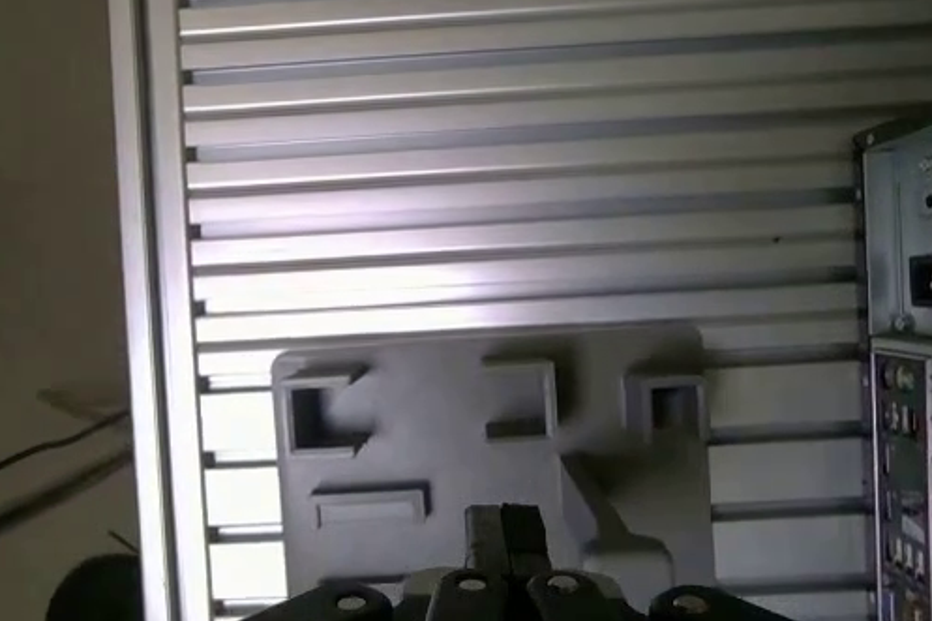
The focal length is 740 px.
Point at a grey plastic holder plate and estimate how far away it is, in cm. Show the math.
Location: (580, 424)
Opposite edges: (283, 479), (706, 460)
Size in pixels = sqrt((706 - 283)^2 + (479 - 460)^2) = 423 px
Actual size: about 21.4 cm
Distance = focal length * actual size / size in pixels = 740 * 21.4 / 423 = 37.4 cm
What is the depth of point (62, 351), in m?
1.22
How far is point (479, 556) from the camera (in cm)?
13.9
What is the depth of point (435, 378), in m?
0.37
